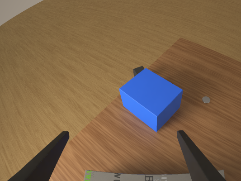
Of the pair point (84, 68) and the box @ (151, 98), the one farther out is point (84, 68).
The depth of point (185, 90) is 35.1 cm.
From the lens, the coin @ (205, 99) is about 32.3 cm away.
